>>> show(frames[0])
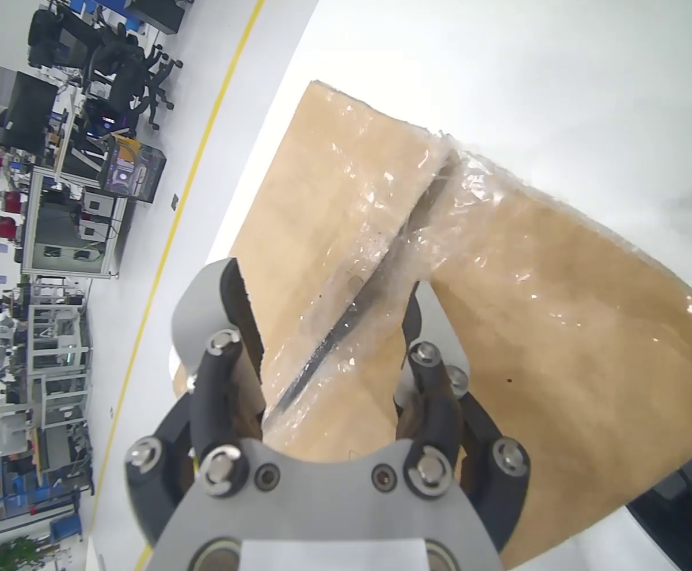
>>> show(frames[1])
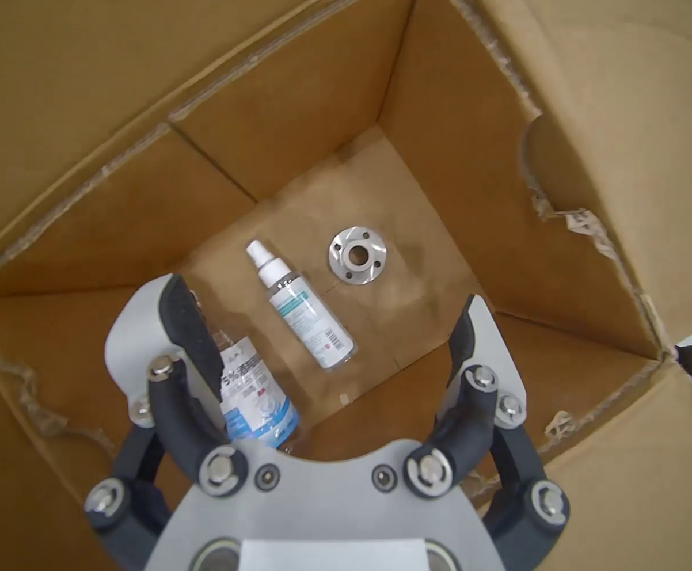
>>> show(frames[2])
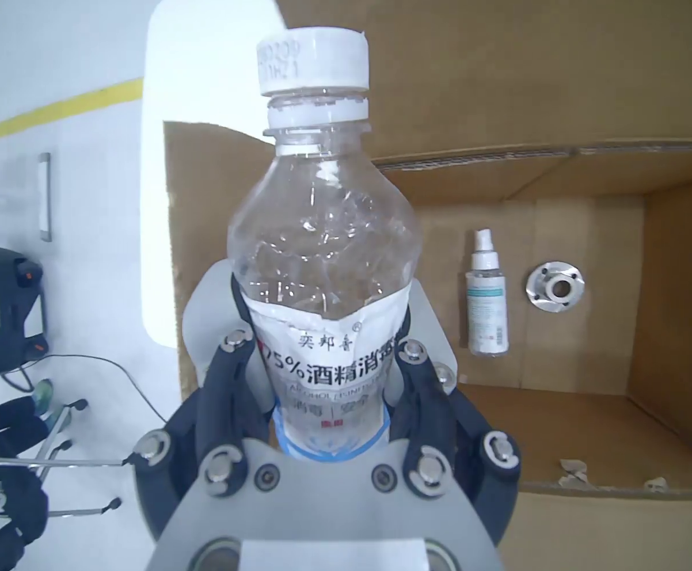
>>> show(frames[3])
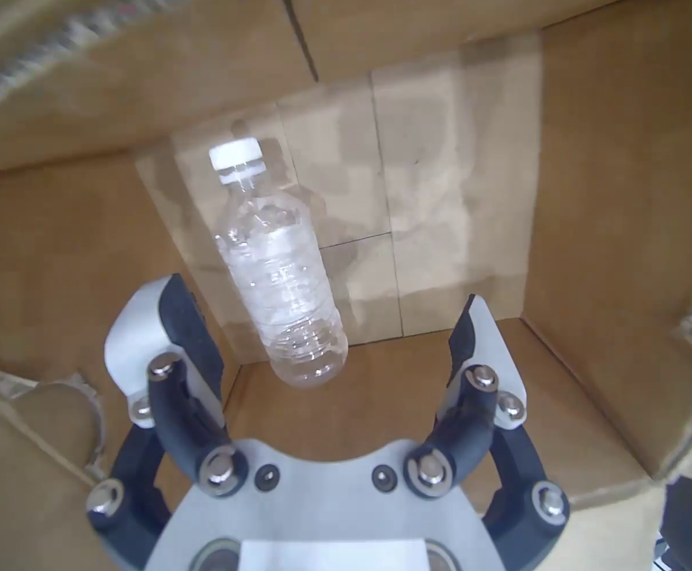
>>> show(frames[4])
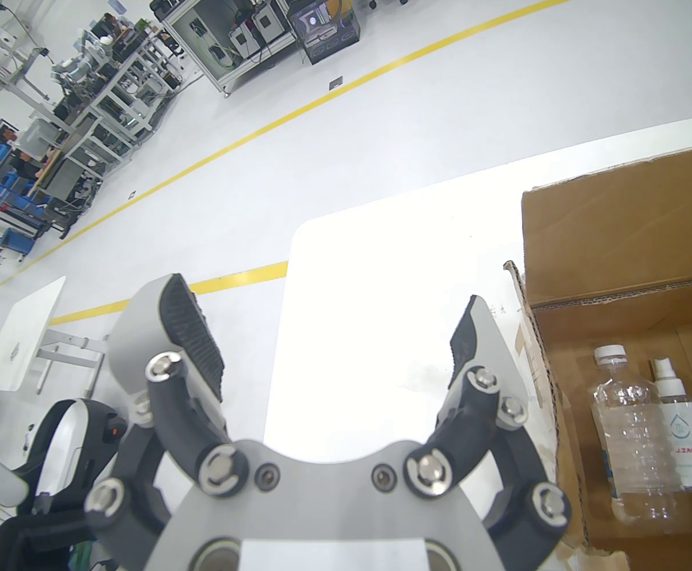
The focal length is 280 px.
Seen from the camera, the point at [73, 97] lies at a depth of 3.54 metres.
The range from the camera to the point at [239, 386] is 1.32 metres.
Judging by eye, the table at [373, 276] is 0.54 metres from the camera.
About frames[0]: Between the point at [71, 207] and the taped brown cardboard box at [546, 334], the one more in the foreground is the taped brown cardboard box at [546, 334].
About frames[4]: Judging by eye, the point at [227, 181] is 2.20 metres from the camera.
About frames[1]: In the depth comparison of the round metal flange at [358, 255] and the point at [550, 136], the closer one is the point at [550, 136].
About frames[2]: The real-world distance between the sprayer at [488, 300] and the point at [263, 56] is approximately 0.29 metres.
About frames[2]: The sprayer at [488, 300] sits 0.29 metres from the camera.
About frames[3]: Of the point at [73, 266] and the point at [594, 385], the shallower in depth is the point at [73, 266].
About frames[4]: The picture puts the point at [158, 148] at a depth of 3.34 metres.
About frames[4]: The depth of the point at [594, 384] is 0.34 metres.
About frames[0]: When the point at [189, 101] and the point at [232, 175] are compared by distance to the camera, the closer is the point at [232, 175].
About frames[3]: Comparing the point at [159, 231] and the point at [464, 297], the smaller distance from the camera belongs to the point at [159, 231].
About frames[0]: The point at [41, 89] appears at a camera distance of 2.10 metres.
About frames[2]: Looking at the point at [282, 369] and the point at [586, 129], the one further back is the point at [586, 129].
